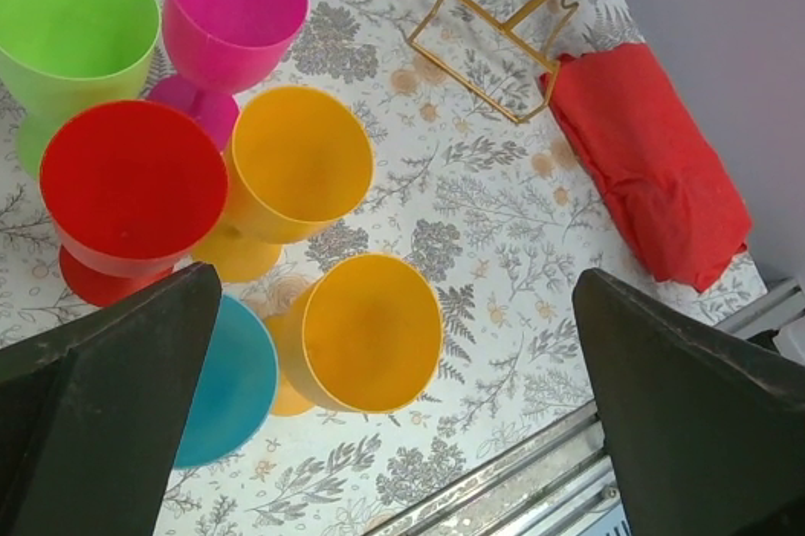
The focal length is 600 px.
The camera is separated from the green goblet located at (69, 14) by 13.7 in.
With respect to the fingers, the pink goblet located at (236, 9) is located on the left.
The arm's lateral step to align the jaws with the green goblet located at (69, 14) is 7.6 in left.
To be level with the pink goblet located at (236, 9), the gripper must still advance 11.2 in.
